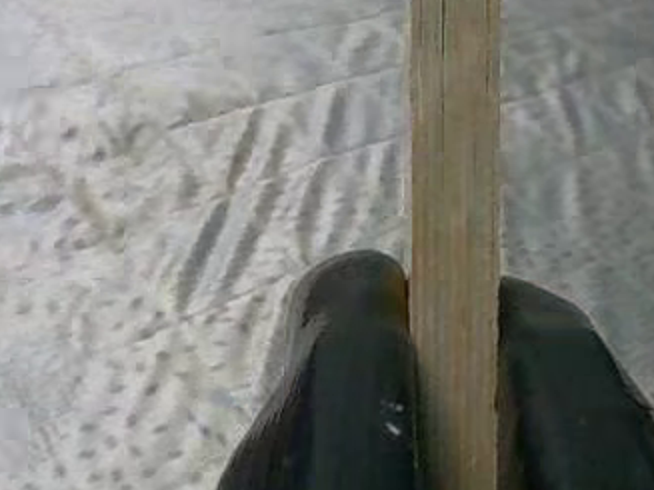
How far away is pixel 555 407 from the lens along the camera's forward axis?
6.4 centimetres

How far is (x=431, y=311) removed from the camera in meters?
0.07

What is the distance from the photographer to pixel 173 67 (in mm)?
740

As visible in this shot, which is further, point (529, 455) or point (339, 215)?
point (339, 215)

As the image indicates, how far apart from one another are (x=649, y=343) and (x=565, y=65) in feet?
1.26

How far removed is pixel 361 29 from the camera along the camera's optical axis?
2.719ft

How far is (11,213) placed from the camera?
57.9cm

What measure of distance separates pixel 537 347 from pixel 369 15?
82.7 cm

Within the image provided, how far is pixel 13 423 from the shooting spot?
1.481 ft

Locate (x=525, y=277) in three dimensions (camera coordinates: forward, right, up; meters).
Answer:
(0.574, 0.144, -0.023)

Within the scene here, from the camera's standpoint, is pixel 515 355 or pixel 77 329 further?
pixel 77 329

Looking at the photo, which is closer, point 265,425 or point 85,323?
point 265,425

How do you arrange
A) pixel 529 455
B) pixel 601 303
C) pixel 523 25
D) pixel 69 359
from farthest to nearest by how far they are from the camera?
pixel 523 25, pixel 601 303, pixel 69 359, pixel 529 455

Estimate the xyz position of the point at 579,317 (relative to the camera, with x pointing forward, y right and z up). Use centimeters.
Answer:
(7.9, 2.5, -0.7)

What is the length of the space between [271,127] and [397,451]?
25.01 inches

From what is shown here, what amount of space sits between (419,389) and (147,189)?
560mm

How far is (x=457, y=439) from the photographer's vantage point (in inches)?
2.73

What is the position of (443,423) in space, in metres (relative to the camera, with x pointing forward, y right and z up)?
(0.070, 0.010, -0.015)

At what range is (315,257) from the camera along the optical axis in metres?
0.57

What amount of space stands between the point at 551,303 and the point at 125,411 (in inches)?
16.31

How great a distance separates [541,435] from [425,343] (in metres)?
0.01

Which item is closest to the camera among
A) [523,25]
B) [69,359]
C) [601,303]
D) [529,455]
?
[529,455]

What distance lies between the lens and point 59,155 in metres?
0.63
